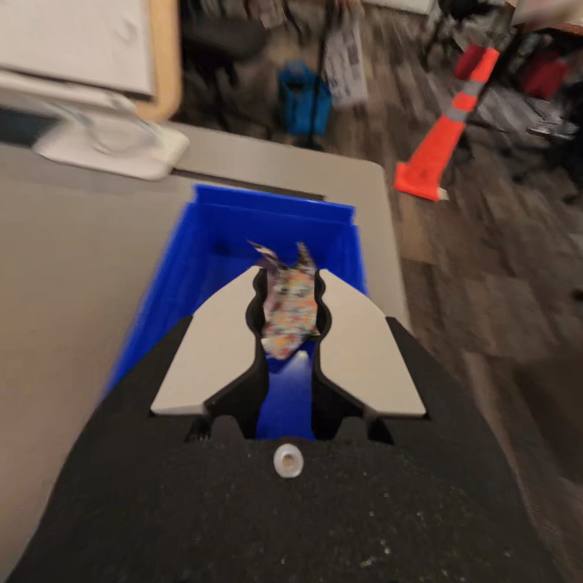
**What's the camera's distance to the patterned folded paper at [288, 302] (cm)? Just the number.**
32.3

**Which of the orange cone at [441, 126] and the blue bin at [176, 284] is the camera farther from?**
orange cone

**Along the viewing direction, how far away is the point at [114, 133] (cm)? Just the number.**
49.2

